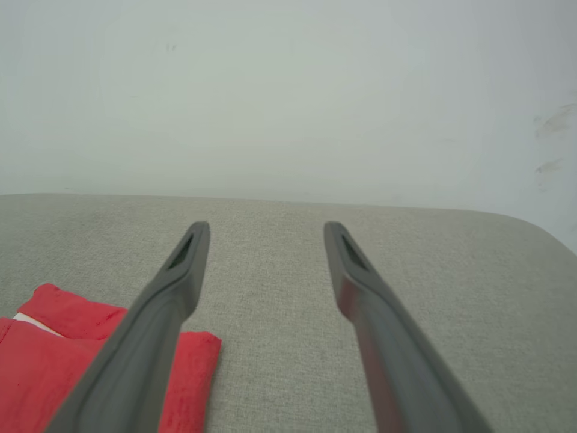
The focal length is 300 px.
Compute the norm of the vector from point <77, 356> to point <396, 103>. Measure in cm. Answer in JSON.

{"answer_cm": 61.1}

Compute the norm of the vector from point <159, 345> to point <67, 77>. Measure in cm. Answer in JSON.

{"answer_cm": 78.7}

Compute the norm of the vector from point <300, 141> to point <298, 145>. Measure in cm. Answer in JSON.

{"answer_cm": 1.2}

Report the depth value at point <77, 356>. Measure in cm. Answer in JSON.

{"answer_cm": 21.3}

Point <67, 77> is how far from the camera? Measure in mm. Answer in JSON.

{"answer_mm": 606}

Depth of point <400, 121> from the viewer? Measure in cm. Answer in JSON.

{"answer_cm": 59.4}

